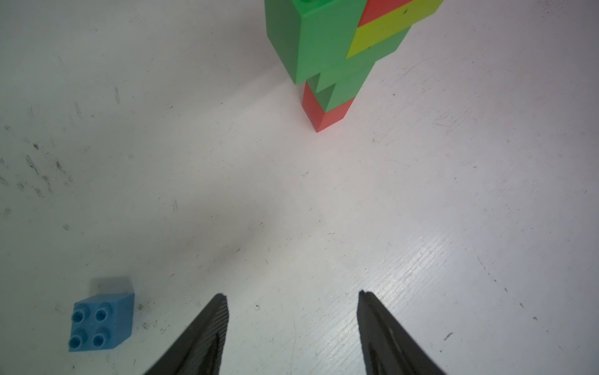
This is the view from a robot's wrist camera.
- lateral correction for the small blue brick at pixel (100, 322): Left
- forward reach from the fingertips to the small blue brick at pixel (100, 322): 3 centimetres
